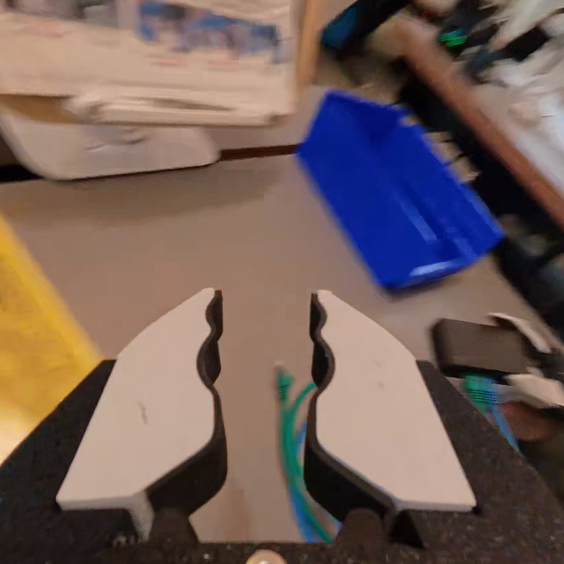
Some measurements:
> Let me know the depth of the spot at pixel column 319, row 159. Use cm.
58.1 centimeters
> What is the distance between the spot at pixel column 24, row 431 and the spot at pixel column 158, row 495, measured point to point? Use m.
0.232 meters
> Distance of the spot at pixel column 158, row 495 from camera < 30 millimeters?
No
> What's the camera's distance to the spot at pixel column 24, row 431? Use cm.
22.5 centimeters
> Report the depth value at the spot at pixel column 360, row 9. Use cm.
328.8 centimeters
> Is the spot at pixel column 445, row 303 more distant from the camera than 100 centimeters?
No
